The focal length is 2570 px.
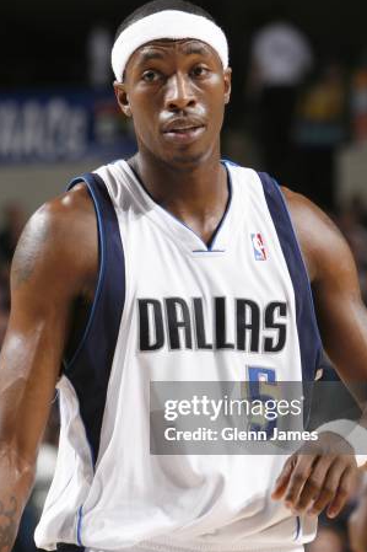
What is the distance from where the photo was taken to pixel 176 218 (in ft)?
18.5

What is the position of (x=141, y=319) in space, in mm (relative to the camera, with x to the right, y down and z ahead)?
(-86, 89, 5309)

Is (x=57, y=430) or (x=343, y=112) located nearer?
(x=57, y=430)

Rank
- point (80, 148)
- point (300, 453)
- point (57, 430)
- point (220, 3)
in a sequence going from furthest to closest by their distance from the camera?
point (220, 3) → point (80, 148) → point (57, 430) → point (300, 453)

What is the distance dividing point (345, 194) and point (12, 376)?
22.9 meters

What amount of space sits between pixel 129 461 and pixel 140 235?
20.6 inches

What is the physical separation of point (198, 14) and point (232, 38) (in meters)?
26.4

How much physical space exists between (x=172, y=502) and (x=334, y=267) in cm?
79

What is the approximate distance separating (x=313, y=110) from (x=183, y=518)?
70.5 feet

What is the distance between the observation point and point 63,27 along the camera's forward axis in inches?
1350

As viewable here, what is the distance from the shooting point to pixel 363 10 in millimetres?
34378

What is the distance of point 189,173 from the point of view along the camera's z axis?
570 cm

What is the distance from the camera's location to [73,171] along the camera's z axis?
1093 inches

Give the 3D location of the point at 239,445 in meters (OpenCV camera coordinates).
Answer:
(0.12, 0.35, 5.30)

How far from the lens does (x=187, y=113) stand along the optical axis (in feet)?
18.0

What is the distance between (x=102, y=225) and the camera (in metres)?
5.40

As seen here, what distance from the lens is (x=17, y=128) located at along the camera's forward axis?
2368 cm

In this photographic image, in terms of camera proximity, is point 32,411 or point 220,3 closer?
point 32,411

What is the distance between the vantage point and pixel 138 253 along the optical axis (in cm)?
543

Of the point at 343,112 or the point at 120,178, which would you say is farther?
the point at 343,112

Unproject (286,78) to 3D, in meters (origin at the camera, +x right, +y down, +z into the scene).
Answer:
(1.08, -2.07, 26.94)

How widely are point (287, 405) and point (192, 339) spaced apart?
27 cm

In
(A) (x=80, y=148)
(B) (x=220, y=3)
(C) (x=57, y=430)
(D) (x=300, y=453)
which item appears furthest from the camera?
(B) (x=220, y=3)
